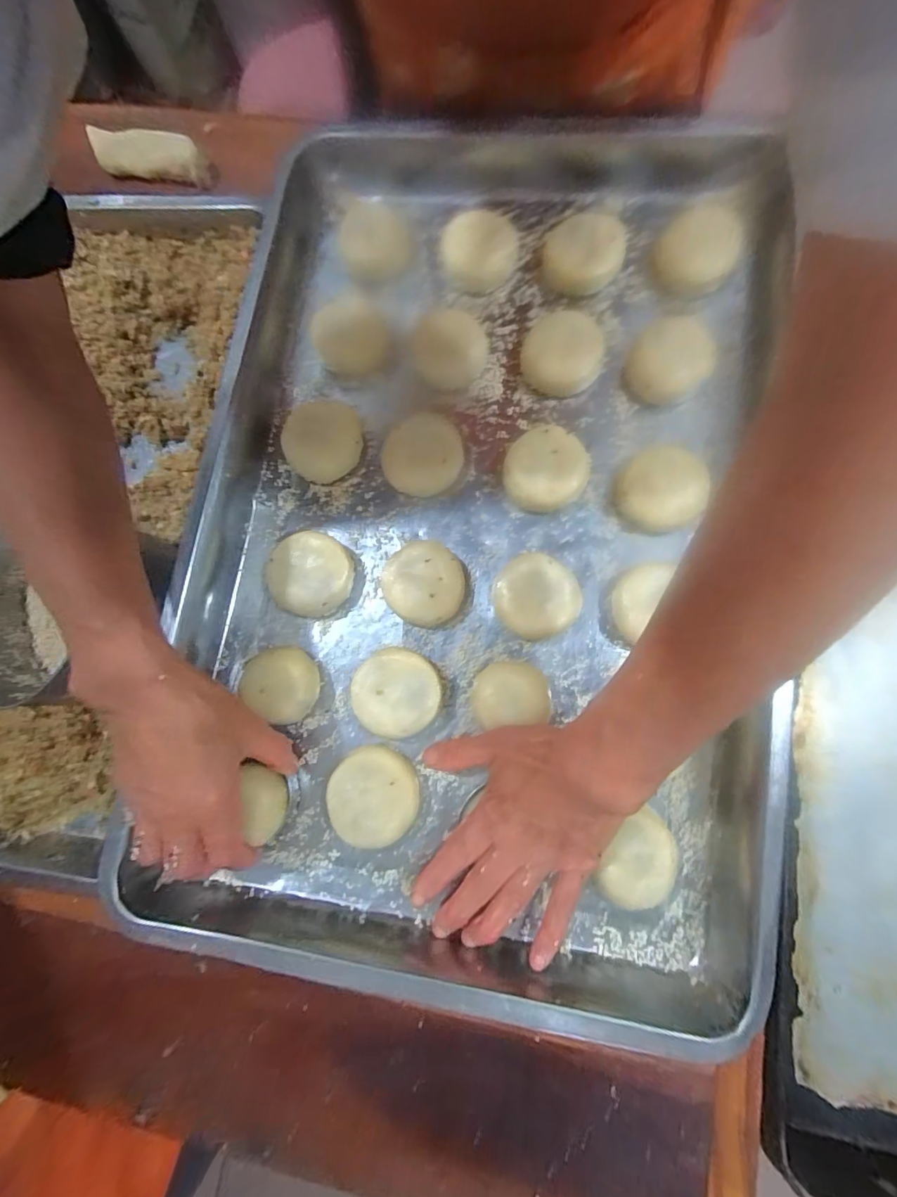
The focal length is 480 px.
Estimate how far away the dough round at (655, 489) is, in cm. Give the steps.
Edges: (612, 488), (711, 488)
Physical span ≈ 6.9 cm
Span in the image = 711 − 612 = 99 px
Depth = focal length × physical span ÷ span in the image = 480 × 6.9 ÷ 99 = 33.5 cm
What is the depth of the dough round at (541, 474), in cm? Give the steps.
Edges: (545, 424), (545, 513)
Physical span ≈ 6.4 cm
Span in the image = 513 − 424 = 89 px
Depth = focal length × physical span ÷ span in the image = 480 × 6.4 ÷ 89 = 34.5 cm
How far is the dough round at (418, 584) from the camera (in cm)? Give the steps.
Edges: (424, 541), (425, 628)
Physical span ≈ 6.3 cm
Span in the image = √((425 − 424)² + (628 − 541)²) = 87 px
Depth = focal length × physical span ÷ span in the image = 480 × 6.3 ÷ 87 = 34.8 cm
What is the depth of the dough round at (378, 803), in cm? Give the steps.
Edges: (374, 745), (374, 850)
Physical span ≈ 7.0 cm
Span in the image = 850 − 745 = 105 px
Depth = focal length × physical span ÷ span in the image = 480 × 7.0 ÷ 105 = 32.0 cm
